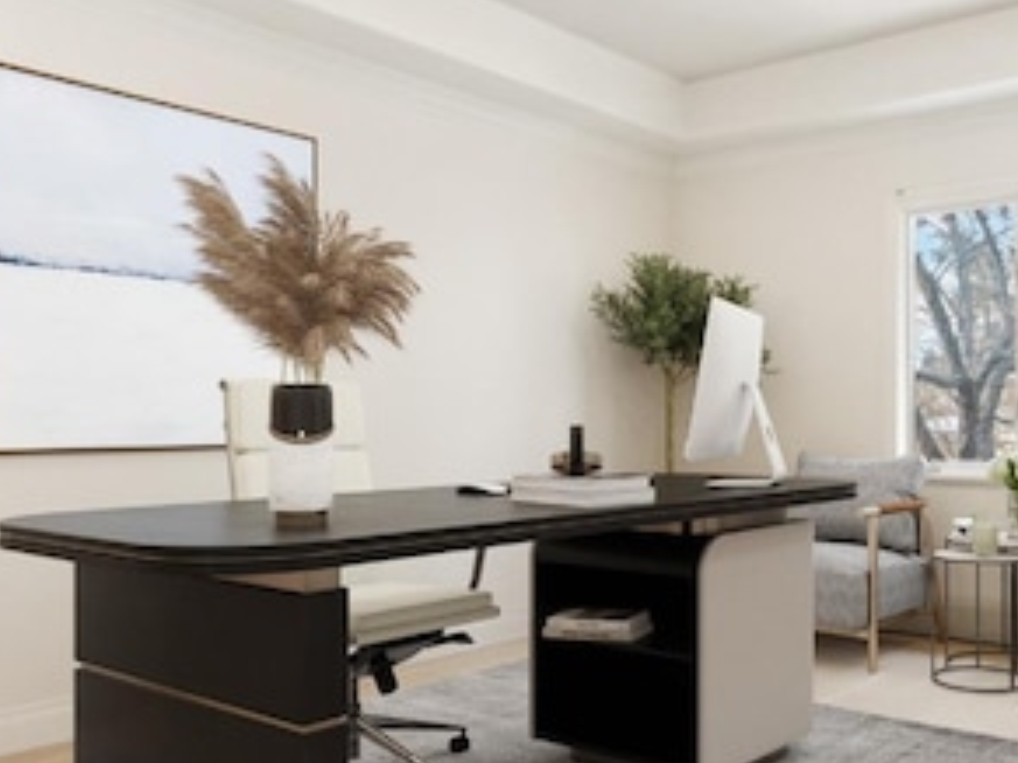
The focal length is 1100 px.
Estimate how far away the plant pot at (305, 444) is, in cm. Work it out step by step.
Edge pixels: (301, 382), (301, 521)
Actual size ≈ 26.5 cm
Size in pixels = 521 - 382 = 139 px
Depth = focal length * actual size / size in pixels = 1100 * 26.5 / 139 = 209.7 cm
